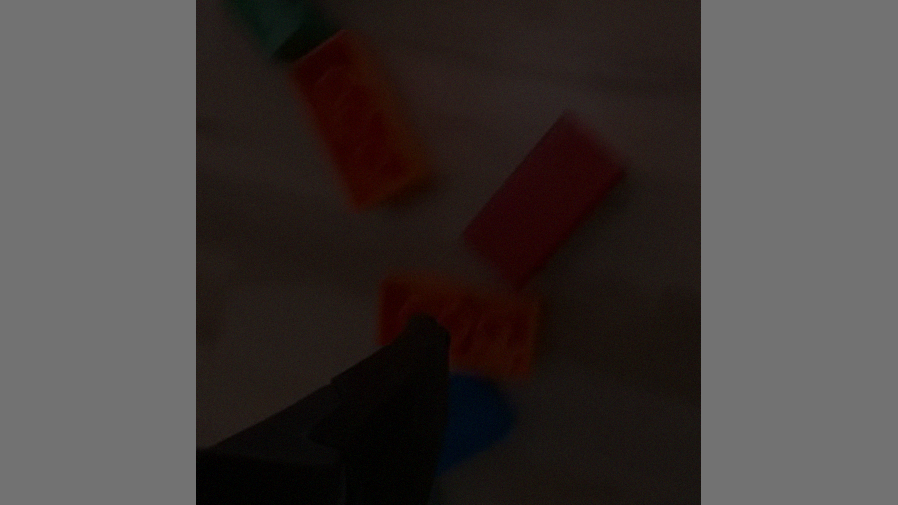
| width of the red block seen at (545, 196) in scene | 3 centimetres |
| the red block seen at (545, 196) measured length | 6 centimetres |
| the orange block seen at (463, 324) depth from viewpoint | 21 centimetres |
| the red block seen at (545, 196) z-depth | 19 centimetres |
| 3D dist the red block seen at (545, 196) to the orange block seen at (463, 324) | 6 centimetres |
